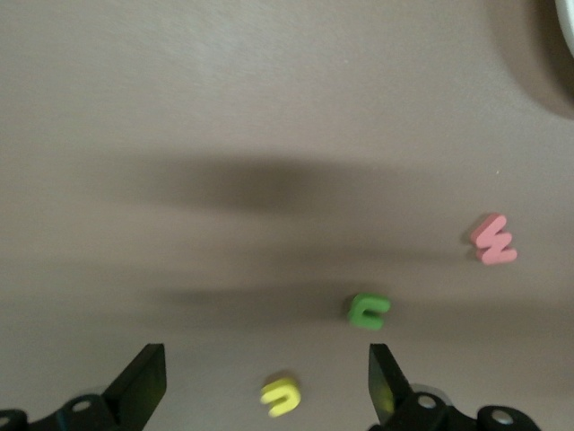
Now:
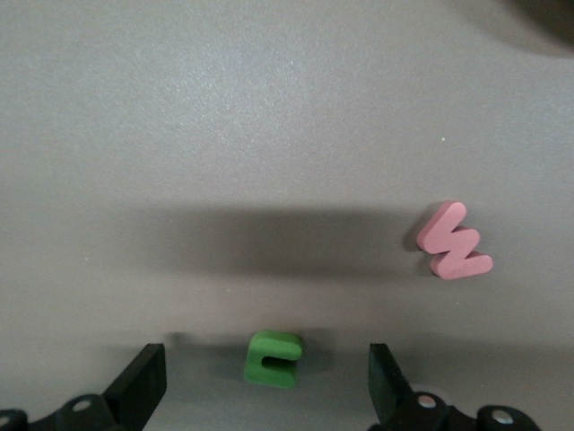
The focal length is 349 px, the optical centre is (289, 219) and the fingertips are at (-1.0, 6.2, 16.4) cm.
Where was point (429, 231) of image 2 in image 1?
[480, 233]
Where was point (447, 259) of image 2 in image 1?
[489, 252]
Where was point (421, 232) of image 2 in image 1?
[473, 232]
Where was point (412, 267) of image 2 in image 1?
[463, 254]
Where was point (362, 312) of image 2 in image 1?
[428, 282]
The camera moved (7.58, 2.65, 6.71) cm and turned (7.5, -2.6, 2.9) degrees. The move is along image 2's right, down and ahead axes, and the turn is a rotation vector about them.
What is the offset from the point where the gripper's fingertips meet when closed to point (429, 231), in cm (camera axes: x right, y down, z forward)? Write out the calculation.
Same point in image 1: (480, 233)
Lens distortion: small
With the camera's turn undone = (480, 233) rotated by (-7.5, 2.6, -2.9) degrees = (505, 270)
Shift in x = 505 - 429 = 76 px
Pixels from centre = 505 - 289 = 216 px
Depth = (focal length × move right - pixels from centre × move ahead) / shift = (349 × 7.58 - 216 × 6.71) / 76 = (2645.42 - 1449.36) / 76 = 1196.06 / 76 = 15.7 cm
Right of the camera = (x - centre x) × depth / focal length = (429 - 289) × 15.7 / 349 = 6.3 cm
Down from the camera = (y - centre y) × depth / focal length = (231 - 219) × 15.7 / 349 = 0.5 cm
Offset = (right, down, depth) - fingertips = (6.3, 0.5, 15.7) - (-1.0, 6.2, 16.4) = (7.3, -5.7, -0.7) cm
Between the fingers? no
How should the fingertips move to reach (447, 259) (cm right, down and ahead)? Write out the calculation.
Same point in image 1: (489, 252)
Lens distortion: small
With the camera's turn undone = (489, 252) rotated by (-7.5, 2.6, -2.9) degrees = (518, 289)
Shift in x = 518 - 447 = 71 px
Pixels from centre = 518 - 289 = 229 px
Depth = (focal length × move right - pixels from centre × move ahead) / shift = (349 × 7.58 - 229 × 6.71) / 71 = (2645.42 - 1536.59) / 71 = 1108.83 / 71 = 15.6 cm
Right of the camera = (x - centre x) × depth / focal length = (447 - 289) × 15.6 / 349 = 7.1 cm
Down from the camera = (y - centre y) × depth / focal length = (259 - 219) × 15.6 / 349 = 1.8 cm
Offset = (right, down, depth) - fingertips = (7.1, 1.8, 15.6) - (-1.0, 6.2, 16.4) = (8.1, -4.4, -0.8) cm
Between the fingers? no
